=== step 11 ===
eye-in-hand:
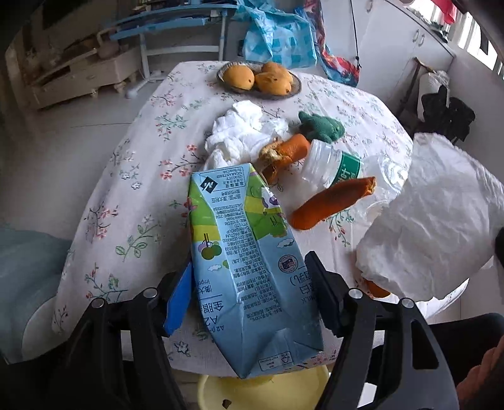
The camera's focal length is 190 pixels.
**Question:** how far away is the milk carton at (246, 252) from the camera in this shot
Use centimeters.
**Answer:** Around 10.3 centimetres.

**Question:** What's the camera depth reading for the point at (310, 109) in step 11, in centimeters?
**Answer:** Around 27.6 centimetres.

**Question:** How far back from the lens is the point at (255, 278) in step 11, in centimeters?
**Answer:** Around 9.6 centimetres.

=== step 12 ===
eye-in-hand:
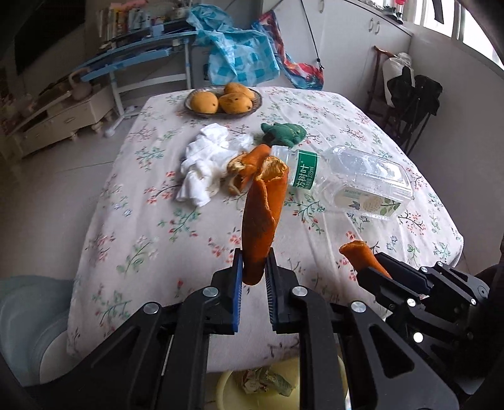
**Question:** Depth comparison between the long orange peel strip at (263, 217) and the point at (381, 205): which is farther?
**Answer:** The point at (381, 205).

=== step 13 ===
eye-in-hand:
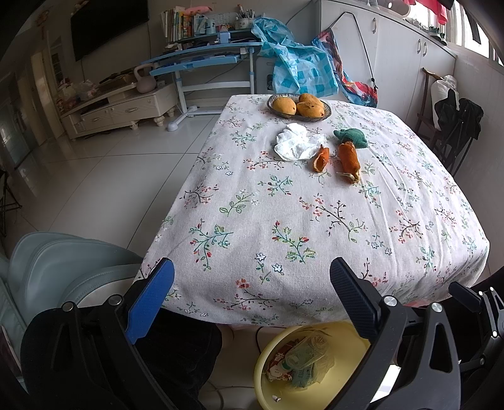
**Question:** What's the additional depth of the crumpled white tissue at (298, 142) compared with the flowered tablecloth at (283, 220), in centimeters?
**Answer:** Around 9.0 centimetres.

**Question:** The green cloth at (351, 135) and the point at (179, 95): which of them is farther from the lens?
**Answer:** The point at (179, 95).

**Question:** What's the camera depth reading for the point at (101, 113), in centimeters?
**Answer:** Around 128.1 centimetres.

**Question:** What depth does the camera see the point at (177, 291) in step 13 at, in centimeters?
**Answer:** Around 16.3 centimetres.

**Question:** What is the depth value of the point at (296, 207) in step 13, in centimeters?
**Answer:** Around 21.1 centimetres.

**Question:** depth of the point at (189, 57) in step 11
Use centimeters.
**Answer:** Around 107.8 centimetres.

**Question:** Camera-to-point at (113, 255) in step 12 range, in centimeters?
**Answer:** Around 14.4 centimetres.

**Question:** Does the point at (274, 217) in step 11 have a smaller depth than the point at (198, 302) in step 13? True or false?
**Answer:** True.

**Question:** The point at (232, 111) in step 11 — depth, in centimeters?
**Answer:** Around 21.6 centimetres.

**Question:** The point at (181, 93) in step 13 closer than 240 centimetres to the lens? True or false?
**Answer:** True.

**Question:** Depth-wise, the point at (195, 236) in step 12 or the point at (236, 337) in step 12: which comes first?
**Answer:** The point at (236, 337) in step 12.

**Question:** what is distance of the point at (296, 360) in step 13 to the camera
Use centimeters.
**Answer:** Around 32.5 centimetres.

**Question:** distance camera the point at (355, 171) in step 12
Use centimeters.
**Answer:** Around 16.2 centimetres.

